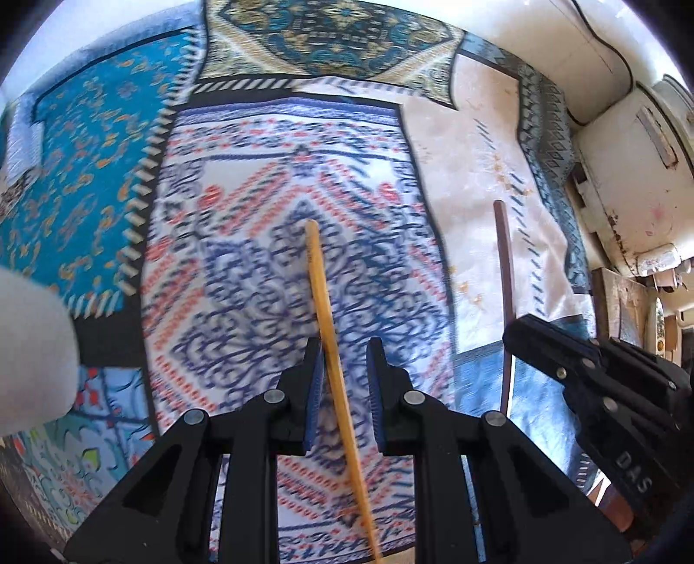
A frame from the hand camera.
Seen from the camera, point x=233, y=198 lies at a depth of 13.1 centimetres.
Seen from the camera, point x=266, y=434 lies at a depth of 6.2 centimetres.
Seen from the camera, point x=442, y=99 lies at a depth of 20.7 centimetres.
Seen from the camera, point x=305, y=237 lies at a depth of 13.8 centimetres.
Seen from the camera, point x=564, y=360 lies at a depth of 8.2 centimetres.
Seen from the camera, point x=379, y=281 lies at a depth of 14.1 centimetres.
